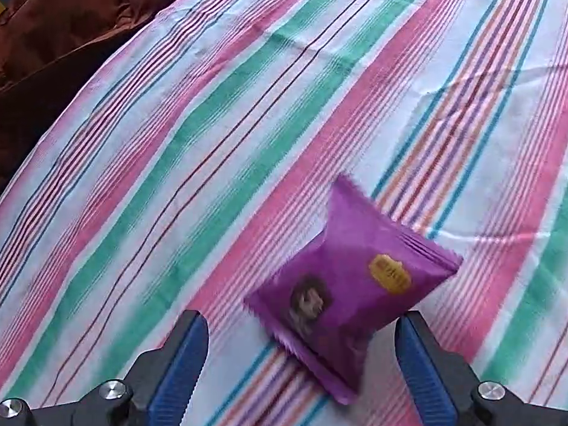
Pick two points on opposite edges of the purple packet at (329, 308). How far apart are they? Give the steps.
Physical span ≈ 6.2 cm
Opposite edges: (292, 355), (398, 222)
Span in the image = sqrt((398 - 292)^2 + (355 - 222)^2) = 170 px
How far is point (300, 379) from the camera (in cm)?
13.7
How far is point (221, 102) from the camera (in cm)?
19.2
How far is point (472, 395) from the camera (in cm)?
7.3
